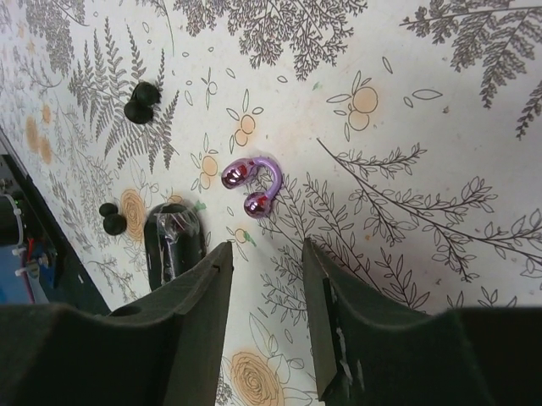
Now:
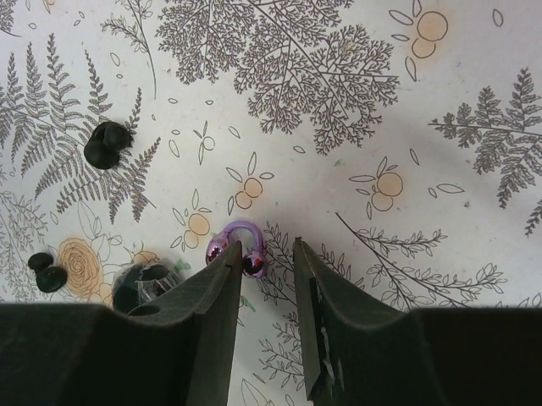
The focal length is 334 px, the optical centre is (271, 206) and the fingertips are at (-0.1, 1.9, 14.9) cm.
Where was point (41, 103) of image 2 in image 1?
[104, 78]
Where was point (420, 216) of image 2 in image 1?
[397, 131]
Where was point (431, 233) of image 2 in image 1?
[409, 148]
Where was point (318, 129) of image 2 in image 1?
[297, 55]
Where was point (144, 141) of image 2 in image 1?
[168, 96]
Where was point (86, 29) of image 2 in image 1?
[127, 6]
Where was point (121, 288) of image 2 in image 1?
[147, 222]
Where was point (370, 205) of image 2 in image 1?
[347, 126]
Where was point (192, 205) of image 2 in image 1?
[204, 149]
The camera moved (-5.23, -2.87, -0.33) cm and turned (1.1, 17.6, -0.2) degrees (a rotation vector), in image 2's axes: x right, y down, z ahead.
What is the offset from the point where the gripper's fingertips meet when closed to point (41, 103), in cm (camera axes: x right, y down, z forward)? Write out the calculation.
Match in image 1: (104, 78)
Lens distortion: small
With the camera's turn undone = (104, 78) rotated by (-1.1, -17.6, 0.2) degrees = (-50, 54)
Shift in x = -50 - 41 = -91 px
Pixels from centre = -50 - 271 = -321 px
Depth = (focal length · move right - pixels from centre · move ahead) / shift = (334 · (-5.23) - (-321) · (-0.33)) / (-91) = (-1746.82 - 105.93) / (-91) = -1852.75 / (-91) = 20.4 cm
Right of the camera ≈ -14.2 cm
Down from the camera ≈ -6.4 cm
Offset = (right, down, depth) - fingertips = (-14.2, -6.4, 20.4) - (-0.1, 1.9, 14.9) = (-14.1, -8.3, 5.5) cm
Would closing now pinch that exact spot? no
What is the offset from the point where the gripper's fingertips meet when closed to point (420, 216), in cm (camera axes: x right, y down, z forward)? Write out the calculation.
Match in image 1: (397, 131)
Lens distortion: small
With the camera's turn undone = (397, 131) rotated by (-1.1, -17.6, 0.2) degrees = (289, 142)
Shift in x = 289 - 420 = -131 px
Pixels from centre = 289 - 271 = 18 px
Depth = (focal length · move right - pixels from centre · move ahead) / shift = (334 · (-5.23) - 18 · (-0.33)) / (-131) = (-1746.82 - (-5.94)) / (-131) = -1740.88 / (-131) = 13.3 cm
Right of the camera = (x - centre x) · depth / focal length = (420 - 271) · 13.3 / 334 = 5.9 cm
Down from the camera = (y - centre y) · depth / focal length = (216 - 206) · 13.3 / 334 = 0.4 cm
Offset = (right, down, depth) - fingertips = (5.9, 0.4, 13.3) - (-0.1, 1.9, 14.9) = (6.0, -1.5, -1.6) cm
Would closing now pinch that exact spot? no
